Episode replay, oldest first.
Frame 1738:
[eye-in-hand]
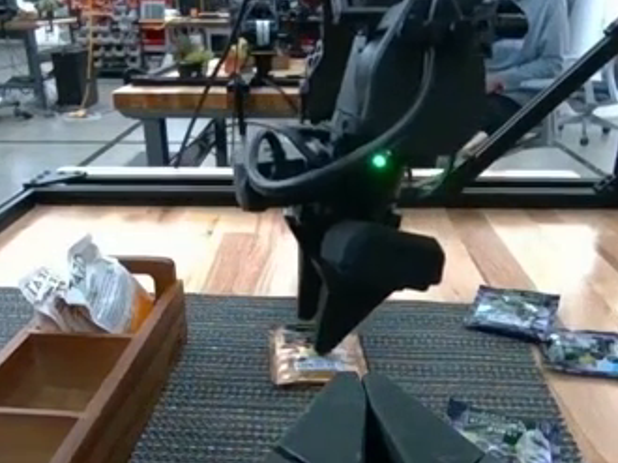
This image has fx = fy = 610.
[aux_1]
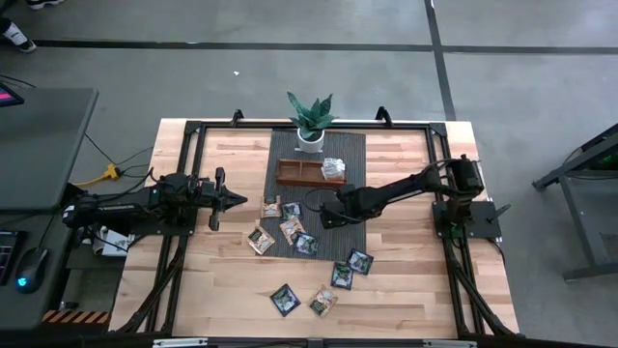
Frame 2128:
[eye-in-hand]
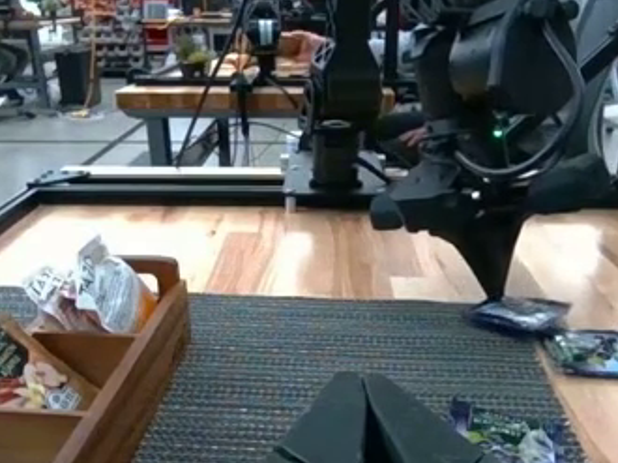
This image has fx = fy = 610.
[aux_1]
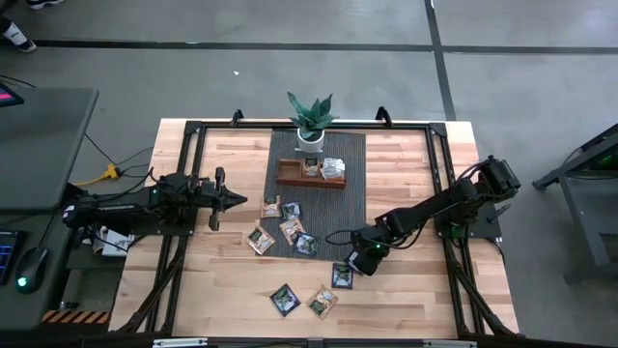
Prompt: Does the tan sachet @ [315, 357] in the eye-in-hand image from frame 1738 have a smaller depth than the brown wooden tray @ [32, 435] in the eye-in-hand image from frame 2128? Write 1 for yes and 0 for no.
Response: 0

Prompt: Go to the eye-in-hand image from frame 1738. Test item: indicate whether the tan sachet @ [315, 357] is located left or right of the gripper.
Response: left

